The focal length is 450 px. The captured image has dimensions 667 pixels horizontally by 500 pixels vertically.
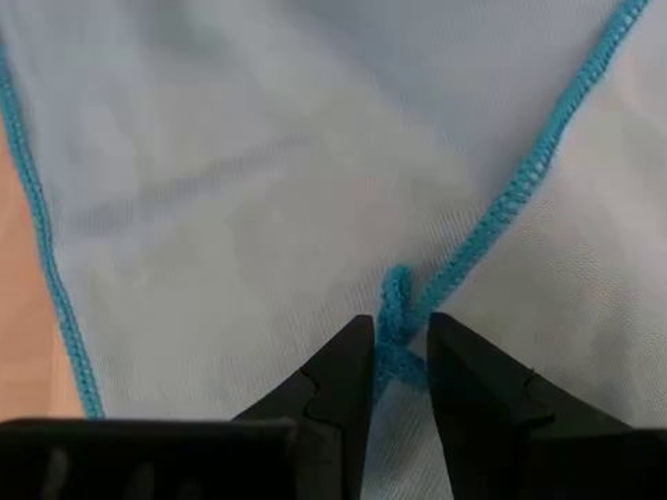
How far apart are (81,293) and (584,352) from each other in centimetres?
14.1

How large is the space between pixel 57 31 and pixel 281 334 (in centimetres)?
11.6

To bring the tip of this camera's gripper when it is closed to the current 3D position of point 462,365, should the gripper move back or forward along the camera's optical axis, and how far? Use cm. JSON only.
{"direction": "back", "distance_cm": 3.3}

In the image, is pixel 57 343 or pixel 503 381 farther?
pixel 57 343

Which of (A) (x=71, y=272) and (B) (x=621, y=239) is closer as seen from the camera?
(B) (x=621, y=239)

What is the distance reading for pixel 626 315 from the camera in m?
0.11

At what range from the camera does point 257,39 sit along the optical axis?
0.13 m

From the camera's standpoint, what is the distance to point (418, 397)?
0.382ft

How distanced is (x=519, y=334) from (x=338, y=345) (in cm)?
5.8

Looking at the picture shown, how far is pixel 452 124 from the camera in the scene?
123 millimetres

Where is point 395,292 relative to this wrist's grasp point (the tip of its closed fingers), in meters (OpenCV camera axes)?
(0.000, -0.009, 0.011)

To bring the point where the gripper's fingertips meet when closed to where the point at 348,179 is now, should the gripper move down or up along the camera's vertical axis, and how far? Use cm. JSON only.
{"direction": "up", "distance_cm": 4.0}

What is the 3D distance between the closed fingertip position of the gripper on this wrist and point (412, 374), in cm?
1.6

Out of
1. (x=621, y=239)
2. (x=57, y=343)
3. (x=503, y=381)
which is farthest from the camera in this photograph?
(x=57, y=343)

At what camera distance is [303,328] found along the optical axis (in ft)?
0.41

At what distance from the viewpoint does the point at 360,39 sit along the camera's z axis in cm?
12.9

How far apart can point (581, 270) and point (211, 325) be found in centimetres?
10.1

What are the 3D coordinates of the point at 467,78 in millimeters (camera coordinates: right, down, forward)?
(37, -48, 123)

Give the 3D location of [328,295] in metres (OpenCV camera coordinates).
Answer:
(-0.001, 0.012, 0.124)

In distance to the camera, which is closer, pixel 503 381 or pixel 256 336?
pixel 503 381

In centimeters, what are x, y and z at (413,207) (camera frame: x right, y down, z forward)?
(2.2, -1.2, 12.2)

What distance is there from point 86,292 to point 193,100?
0.210ft

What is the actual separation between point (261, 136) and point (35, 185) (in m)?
0.07

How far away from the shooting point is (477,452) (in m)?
0.07

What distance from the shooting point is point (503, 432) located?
0.06m

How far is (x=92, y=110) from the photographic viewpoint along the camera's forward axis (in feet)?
0.45

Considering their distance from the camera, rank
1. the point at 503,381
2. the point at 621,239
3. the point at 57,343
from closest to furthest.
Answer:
the point at 503,381 < the point at 621,239 < the point at 57,343
